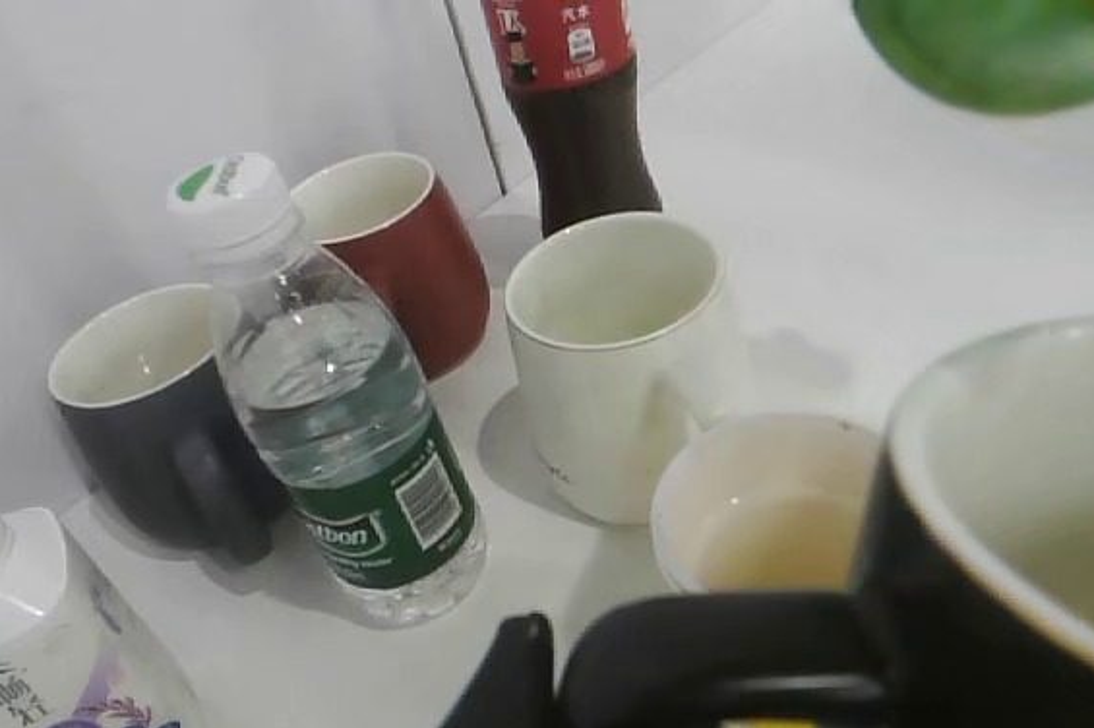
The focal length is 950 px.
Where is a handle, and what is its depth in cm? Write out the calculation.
Position in the image: (233, 521)
Edges: (182, 442), (258, 560)
Apparent size = sqrt((258 - 182)^2 + (560 - 442)^2) = 140 px
Physical size: about 5.2 cm
Distance = focal length * physical size / apparent size = 950 * 5.2 / 140 = 35.3 cm
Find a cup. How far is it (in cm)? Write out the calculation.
Position in the image: (423, 279)
Edges: (341, 163), (483, 336)
Apparent size = sqrt((483 - 341)^2 + (336 - 163)^2) = 224 px
Physical size: about 10.9 cm
Distance = focal length * physical size / apparent size = 950 * 10.9 / 224 = 46.2 cm
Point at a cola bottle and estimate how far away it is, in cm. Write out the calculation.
Position in the image: (564, 49)
Edges: (518, 117), (635, 91)
Apparent size = sqrt((635 - 518)^2 + (117 - 91)^2) = 120 px
Physical size: about 5.3 cm
Distance = focal length * physical size / apparent size = 950 * 5.3 / 120 = 42.0 cm
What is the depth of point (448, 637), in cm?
34.3
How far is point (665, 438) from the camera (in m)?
0.33
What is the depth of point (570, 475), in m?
0.36
